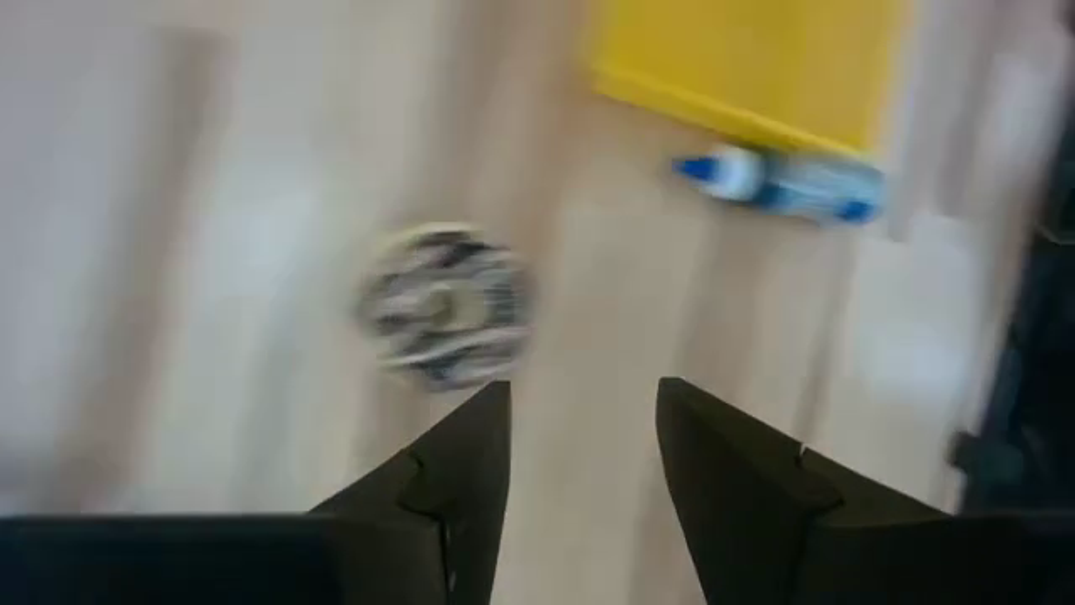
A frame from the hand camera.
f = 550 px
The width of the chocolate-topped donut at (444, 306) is 8.9 cm.
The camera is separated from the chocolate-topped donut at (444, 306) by 26.4 cm.
